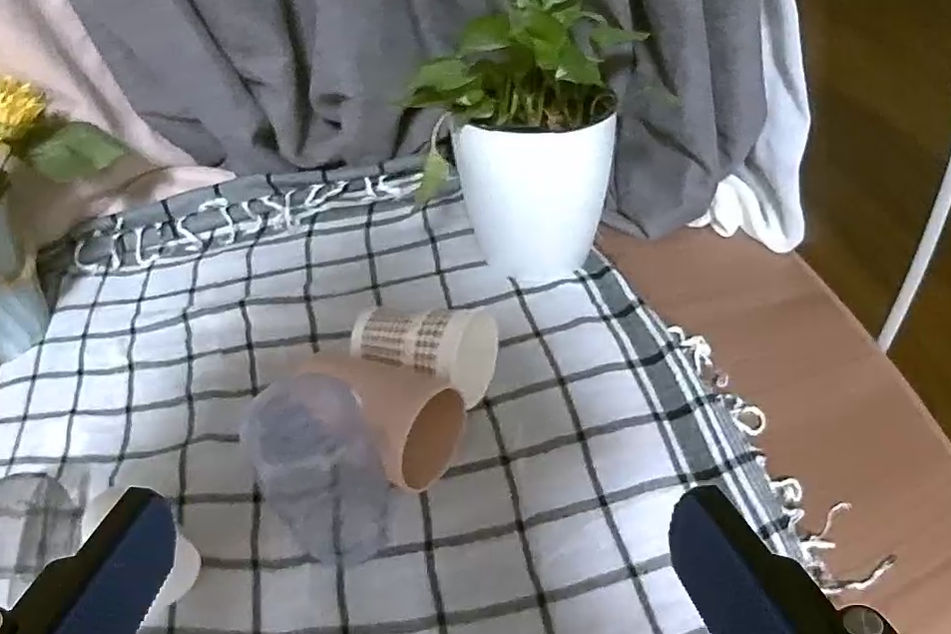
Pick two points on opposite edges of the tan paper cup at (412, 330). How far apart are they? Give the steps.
True size ≈ 10.6 cm
Opposite edges: (367, 310), (494, 368)
Size in the image = √((494 - 367)² + (368 - 310)²) = 140 px
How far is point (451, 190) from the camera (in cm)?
66.1
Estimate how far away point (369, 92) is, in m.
0.56
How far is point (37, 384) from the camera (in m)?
0.52
